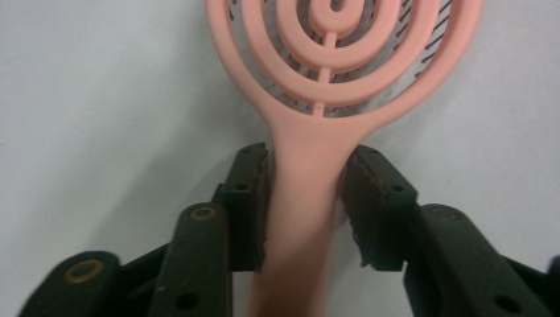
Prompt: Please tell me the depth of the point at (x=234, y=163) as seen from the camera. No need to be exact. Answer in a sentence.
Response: The camera is 8 cm from the point at (x=234, y=163).

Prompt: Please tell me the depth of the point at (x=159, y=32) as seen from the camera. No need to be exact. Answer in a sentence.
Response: The camera is 12 cm from the point at (x=159, y=32).

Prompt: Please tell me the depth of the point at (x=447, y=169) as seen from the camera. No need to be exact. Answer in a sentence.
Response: The camera is 11 cm from the point at (x=447, y=169).

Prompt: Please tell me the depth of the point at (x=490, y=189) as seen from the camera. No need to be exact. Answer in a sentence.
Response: The camera is 11 cm from the point at (x=490, y=189).

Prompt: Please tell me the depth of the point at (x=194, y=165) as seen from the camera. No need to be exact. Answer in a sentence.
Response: The camera is 12 cm from the point at (x=194, y=165).

